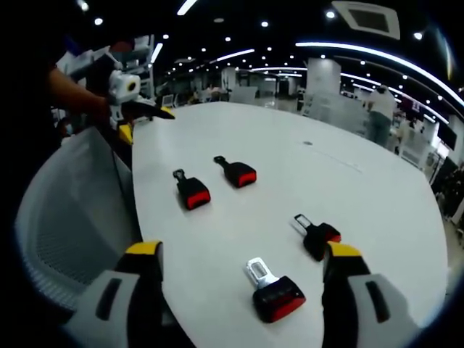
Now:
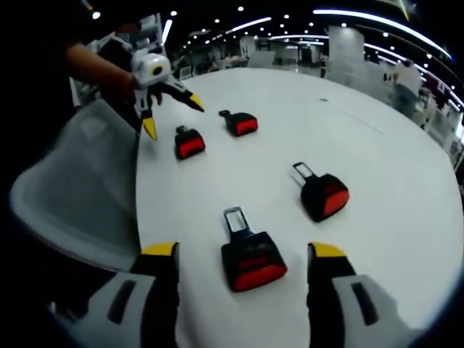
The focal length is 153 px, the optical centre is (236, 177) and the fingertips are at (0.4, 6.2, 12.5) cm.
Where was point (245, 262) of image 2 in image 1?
[276, 300]
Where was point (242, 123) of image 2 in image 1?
[243, 176]
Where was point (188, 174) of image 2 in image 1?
[198, 227]
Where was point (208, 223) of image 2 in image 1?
[232, 275]
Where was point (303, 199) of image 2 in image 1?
[306, 245]
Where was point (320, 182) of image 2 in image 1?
[319, 231]
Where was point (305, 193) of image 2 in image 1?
[307, 241]
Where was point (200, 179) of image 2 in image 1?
[212, 232]
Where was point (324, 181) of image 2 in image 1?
[322, 230]
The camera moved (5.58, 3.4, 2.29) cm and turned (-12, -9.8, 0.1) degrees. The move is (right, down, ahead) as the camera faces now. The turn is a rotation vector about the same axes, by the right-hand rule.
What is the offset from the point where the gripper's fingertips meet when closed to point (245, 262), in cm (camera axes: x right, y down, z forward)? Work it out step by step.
Match in image 1: (276, 300)
Lens distortion: too large to triangulate
Depth by eye ≈ 10.5 cm
Right of the camera ≈ 0.7 cm
Down from the camera ≈ 6.5 cm
From the fingertips = (right, down, depth) - fingertips = (0.7, 6.5, 10.5) - (0.4, 6.2, 12.5) = (0.3, 0.3, -2.0) cm
Is that point where the fingertips would close? yes
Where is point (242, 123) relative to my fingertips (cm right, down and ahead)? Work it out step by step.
Match in image 1: (243, 176)
Lens distortion: small
Without the rotation = (243, 176) rotated by (12, 9.8, -0.1) degrees = (270, 143)
Disparity in x = 270 - 242 = 28 px
Pixels from centre = 270 - 236 = 34 px
Depth = (focal length * move right - pixels from centre * move ahead) / disparity = (153 * 5.58 - 34 * 2.29) / 28 = (853.74 - 77.86) / 28 = 775.88 / 28 = 27.7 cm
Right of the camera ≈ 1.1 cm
Down from the camera ≈ -10.2 cm
From the fingertips = (right, down, depth) - fingertips = (1.1, -10.2, 27.7) - (0.4, 6.2, 12.5) = (0.7, -16.4, 15.2) cm
Is that point where the fingertips would close? no
